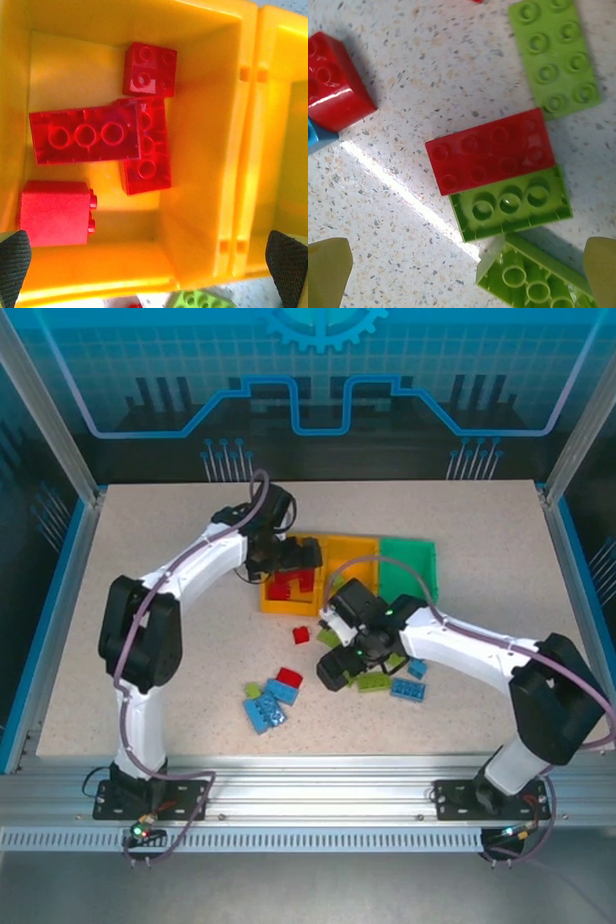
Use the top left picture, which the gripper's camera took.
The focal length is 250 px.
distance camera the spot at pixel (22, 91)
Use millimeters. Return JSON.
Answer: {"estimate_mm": 136}
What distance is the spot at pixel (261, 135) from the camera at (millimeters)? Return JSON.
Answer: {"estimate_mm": 131}
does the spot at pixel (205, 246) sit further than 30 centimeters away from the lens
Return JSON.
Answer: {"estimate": false}
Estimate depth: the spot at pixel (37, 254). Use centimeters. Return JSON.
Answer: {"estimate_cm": 15.8}
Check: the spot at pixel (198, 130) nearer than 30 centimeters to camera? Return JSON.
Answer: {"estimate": true}
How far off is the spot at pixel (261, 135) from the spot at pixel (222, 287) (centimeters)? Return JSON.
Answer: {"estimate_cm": 16.9}
